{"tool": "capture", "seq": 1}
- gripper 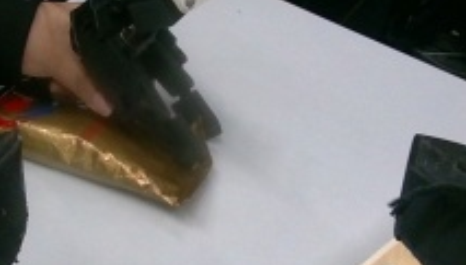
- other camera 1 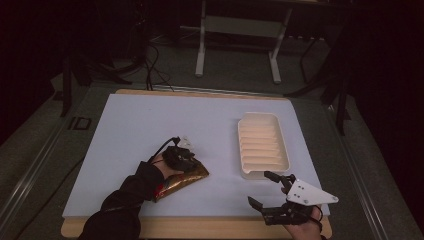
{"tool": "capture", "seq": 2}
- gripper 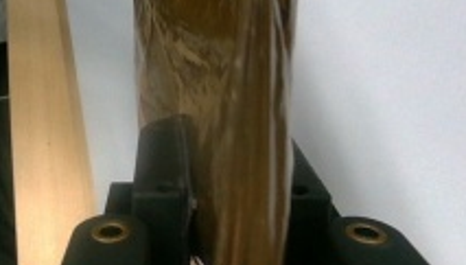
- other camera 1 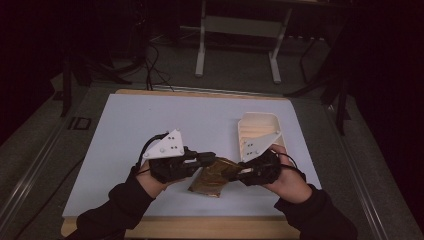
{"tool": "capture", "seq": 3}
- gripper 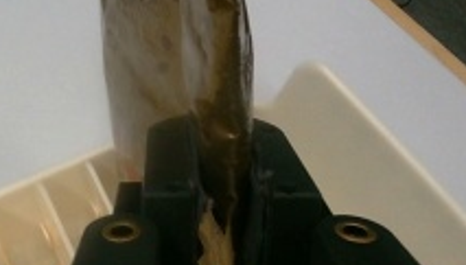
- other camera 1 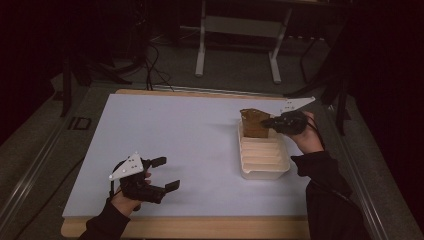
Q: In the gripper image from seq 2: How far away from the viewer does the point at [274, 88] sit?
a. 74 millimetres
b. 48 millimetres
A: a.
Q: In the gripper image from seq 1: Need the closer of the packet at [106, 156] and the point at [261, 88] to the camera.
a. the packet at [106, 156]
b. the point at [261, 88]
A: a.
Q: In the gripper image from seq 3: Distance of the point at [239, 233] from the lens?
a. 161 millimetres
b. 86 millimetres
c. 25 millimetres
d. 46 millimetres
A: b.
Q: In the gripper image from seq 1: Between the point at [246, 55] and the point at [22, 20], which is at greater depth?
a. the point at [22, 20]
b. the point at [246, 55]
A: b.
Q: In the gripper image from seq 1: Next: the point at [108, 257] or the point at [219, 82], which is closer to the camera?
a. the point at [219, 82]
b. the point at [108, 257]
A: b.
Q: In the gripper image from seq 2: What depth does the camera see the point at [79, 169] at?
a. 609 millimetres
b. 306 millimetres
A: b.
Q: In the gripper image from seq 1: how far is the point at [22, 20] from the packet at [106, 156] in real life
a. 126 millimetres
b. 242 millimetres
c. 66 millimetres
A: a.
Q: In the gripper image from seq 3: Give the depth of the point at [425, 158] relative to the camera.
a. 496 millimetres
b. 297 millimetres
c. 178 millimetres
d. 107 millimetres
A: b.
